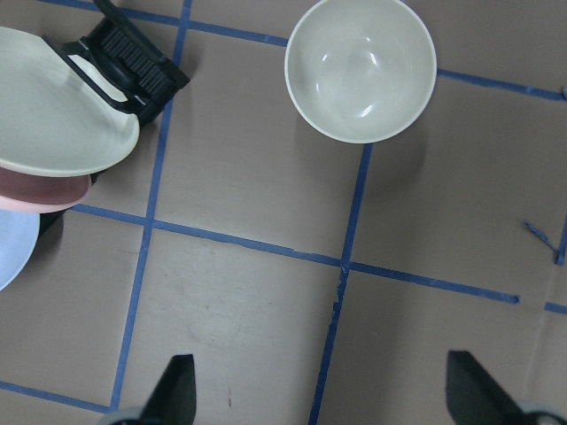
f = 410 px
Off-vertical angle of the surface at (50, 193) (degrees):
5
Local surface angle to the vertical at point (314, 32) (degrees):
28
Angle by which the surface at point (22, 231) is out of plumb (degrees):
67
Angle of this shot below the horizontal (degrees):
87
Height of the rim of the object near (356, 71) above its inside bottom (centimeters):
5.5
